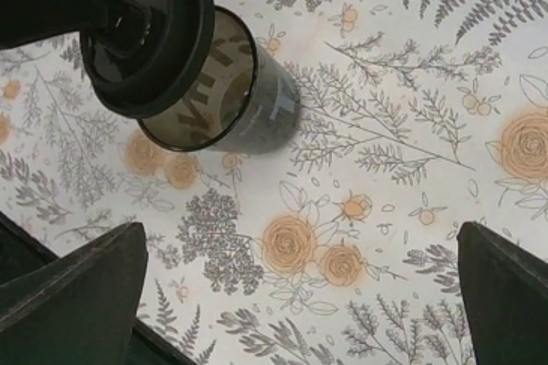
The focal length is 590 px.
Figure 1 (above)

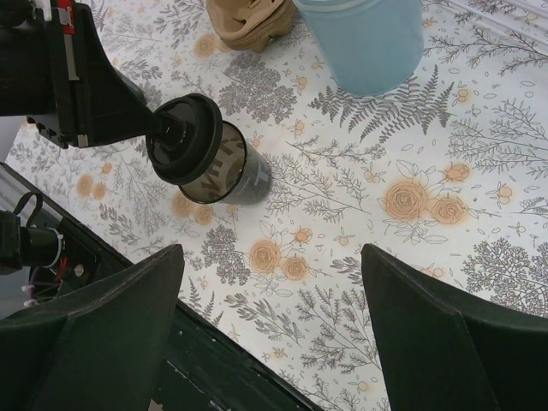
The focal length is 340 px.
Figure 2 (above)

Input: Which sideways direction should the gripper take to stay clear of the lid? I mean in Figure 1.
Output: right
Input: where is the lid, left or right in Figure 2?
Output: left
